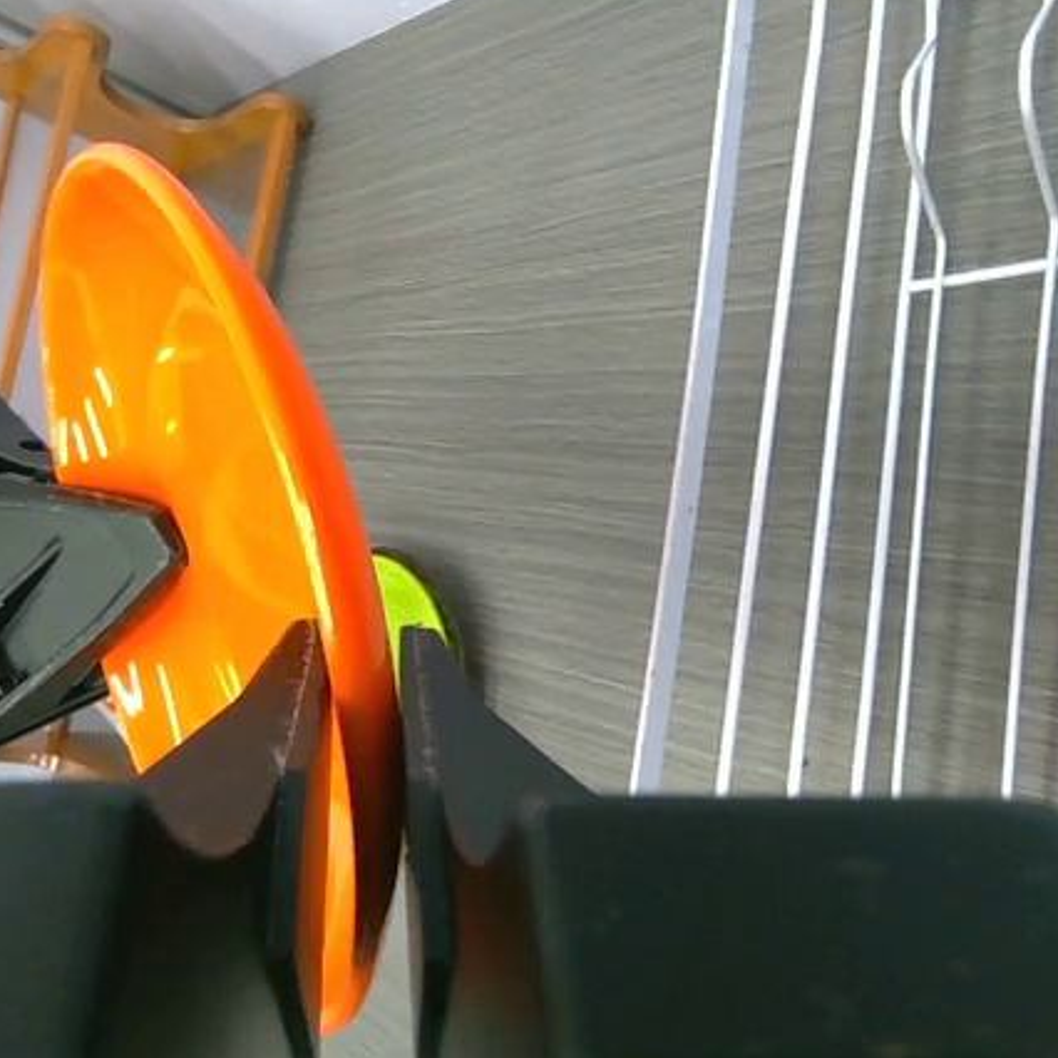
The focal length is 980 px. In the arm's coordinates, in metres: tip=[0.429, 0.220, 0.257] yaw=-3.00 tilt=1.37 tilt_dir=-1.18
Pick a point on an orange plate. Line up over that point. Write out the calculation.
Orange plate: at (182, 401)
Spot straight below the gripper: (969, 776)
Offset right in the picture ≈ -0.045 m
Offset up in the picture ≈ 0.056 m
Picture right, in the arm's axes = (cos(yaw), sin(yaw)) = (cos(-3.00), sin(-3.00)) = (-0.990, -0.141)
Picture up, in the arm's axes = (-sin(yaw), cos(yaw)) = (0.141, -0.990)
Move = offset right · picture right + offset up · picture up = -0.045 · (-0.990, -0.141) + 0.056 · (0.141, -0.990) = (0.052, -0.049) m
New position = tip + move = (0.429, 0.220) + (0.052, -0.049) = (0.481, 0.171) m
Length of the move = √(0.052² + (-0.049)²) = 0.071 m
Already lined up (within 0.02 m)? 0.071 ≥ 0.02, so no
